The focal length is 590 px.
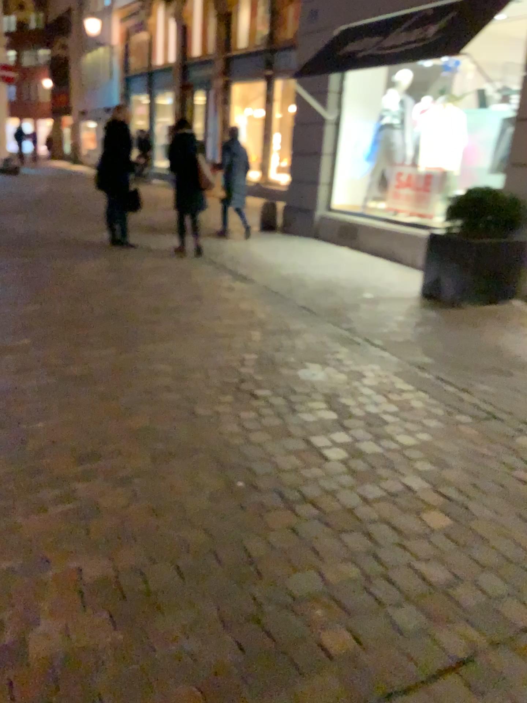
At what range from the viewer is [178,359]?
11.6 ft

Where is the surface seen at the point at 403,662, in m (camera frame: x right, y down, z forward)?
(0.36, 0.82, 1.52)

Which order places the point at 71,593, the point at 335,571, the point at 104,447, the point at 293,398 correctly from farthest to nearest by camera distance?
the point at 293,398 → the point at 104,447 → the point at 335,571 → the point at 71,593

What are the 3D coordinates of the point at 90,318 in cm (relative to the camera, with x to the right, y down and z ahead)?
(-122, -18, 419)

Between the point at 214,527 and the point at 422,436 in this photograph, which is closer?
the point at 214,527

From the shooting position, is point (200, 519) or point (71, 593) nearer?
point (71, 593)

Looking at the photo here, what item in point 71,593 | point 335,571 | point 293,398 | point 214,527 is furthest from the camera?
point 293,398

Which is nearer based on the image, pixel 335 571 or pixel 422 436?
pixel 335 571

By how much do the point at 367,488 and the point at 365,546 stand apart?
15.0 inches

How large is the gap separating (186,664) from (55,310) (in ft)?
10.8

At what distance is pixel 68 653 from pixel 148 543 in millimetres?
445

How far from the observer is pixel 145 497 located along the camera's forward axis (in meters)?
2.16

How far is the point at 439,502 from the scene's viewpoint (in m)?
2.29

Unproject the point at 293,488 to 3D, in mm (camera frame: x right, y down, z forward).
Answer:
(121, 560, 2287)

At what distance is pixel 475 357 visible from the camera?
410 centimetres

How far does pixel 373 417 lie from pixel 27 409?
169cm

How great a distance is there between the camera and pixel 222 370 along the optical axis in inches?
135

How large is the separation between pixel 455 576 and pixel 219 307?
3.19m

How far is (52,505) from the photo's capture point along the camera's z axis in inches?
82.3

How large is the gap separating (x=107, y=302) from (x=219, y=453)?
2463mm

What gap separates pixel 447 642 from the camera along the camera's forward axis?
160 centimetres

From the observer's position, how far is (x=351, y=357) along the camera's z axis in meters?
3.90

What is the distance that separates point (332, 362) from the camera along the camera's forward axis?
376 centimetres
